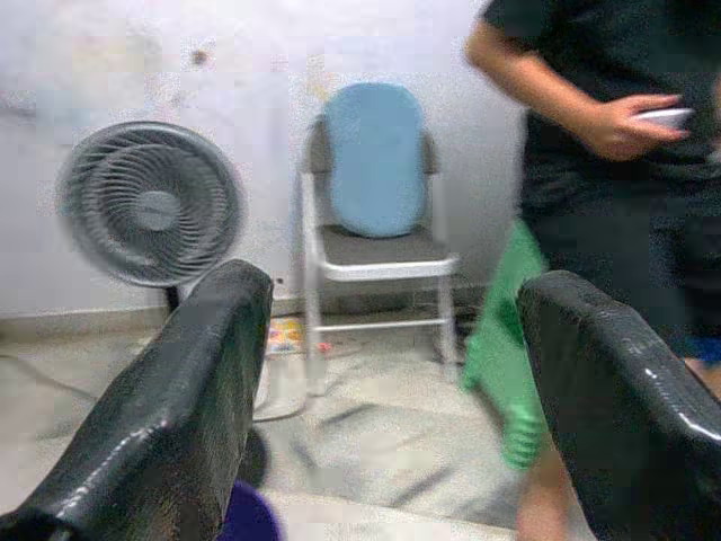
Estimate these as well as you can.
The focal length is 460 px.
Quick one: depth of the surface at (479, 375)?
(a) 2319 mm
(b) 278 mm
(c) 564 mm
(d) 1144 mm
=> (d) 1144 mm
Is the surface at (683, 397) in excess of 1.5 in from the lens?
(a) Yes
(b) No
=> (a) Yes
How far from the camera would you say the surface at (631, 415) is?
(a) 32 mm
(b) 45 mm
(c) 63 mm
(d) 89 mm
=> (c) 63 mm
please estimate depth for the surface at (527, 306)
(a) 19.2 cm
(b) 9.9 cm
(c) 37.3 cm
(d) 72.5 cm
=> (b) 9.9 cm
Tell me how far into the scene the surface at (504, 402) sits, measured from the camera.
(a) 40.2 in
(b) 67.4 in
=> (a) 40.2 in
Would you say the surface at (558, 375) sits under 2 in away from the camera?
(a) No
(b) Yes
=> (a) No
